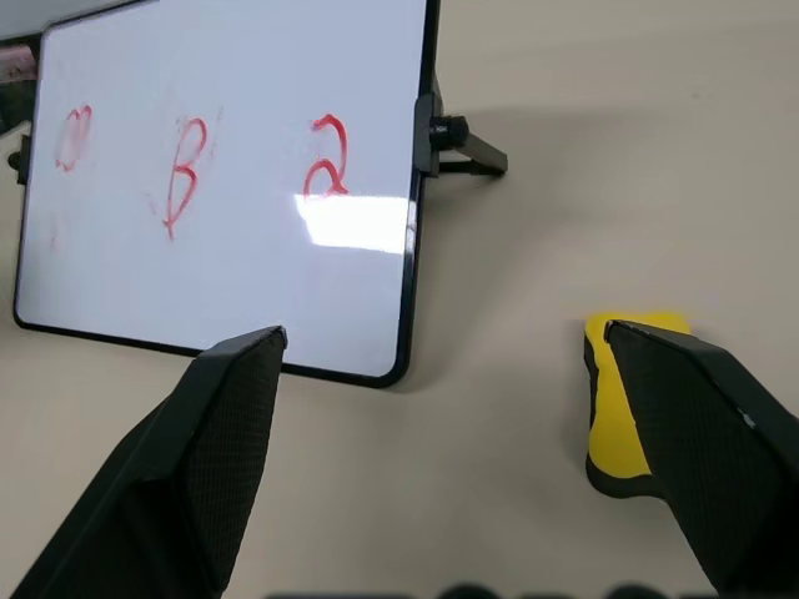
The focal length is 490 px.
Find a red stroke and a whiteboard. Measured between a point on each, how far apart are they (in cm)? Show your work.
Red stroke: at (187, 167), depth ≈ 25.2 cm
Whiteboard: at (226, 184), depth ≈ 24.2 cm
Gap in the image plane ≈ 2.6 cm
Depth gap = 25.2 - 24.2 = 1.0 cm
Straight-line distance = sqrt(gap in the image plane^2 + depth gap^2) = sqrt(2.6^2 + 1.0^2) = 2.8 cm
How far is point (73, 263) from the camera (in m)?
0.285
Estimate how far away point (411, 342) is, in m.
0.205
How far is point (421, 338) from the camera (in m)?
0.220
